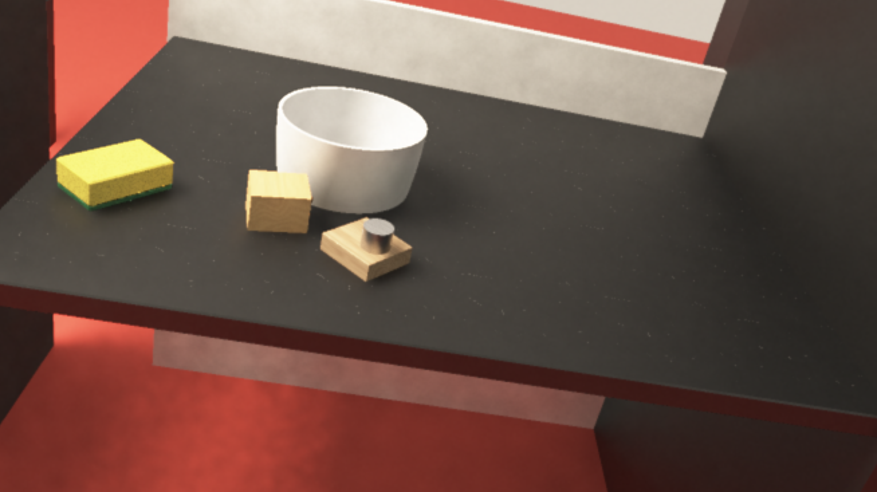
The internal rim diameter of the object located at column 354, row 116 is 185 millimeters.
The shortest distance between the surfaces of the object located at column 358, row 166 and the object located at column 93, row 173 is 129 millimeters.
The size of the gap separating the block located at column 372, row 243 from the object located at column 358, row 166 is 42 millimeters.
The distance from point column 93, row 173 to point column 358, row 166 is 297 millimeters.
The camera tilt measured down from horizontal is 31°.
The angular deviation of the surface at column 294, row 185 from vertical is 90°.
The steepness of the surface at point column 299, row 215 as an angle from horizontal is 90°.
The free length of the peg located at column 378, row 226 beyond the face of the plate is 26 millimeters.
